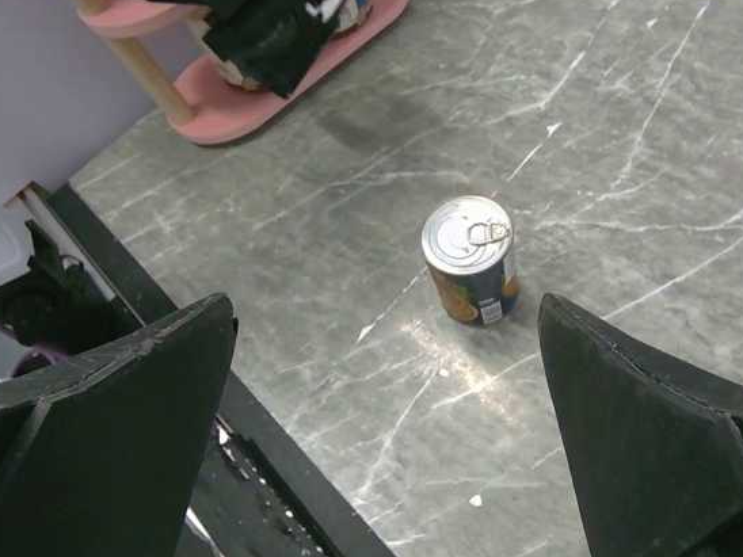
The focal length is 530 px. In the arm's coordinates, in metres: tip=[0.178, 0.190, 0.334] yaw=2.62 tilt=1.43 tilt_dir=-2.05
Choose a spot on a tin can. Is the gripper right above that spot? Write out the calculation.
Tin can: pixel (467, 237)
Spot straight below the gripper: (500, 474)
Gap right in the image ≈ -0.003 m
Gap up in the image ≈ 0.158 m
Image right, in the arm's axes = (cos(yaw), sin(yaw)) = (cos(2.62), sin(2.62)) = (-0.867, 0.498)
Image up, in the arm's axes = (-sin(yaw), cos(yaw)) = (-0.498, -0.867)
Move = gap right × image right + gap up × image up = -0.003 × (-0.867, 0.498) + 0.158 × (-0.498, -0.867) = (-0.076, -0.138) m
Goal = tip + move = (0.178, 0.190) + (-0.076, -0.138) = (0.102, 0.052) m
Length of the move = √((-0.076)² + (-0.138)²) = 0.158 m
Lined up (within 0.02 m)? 0.158 ≥ 0.02, so no
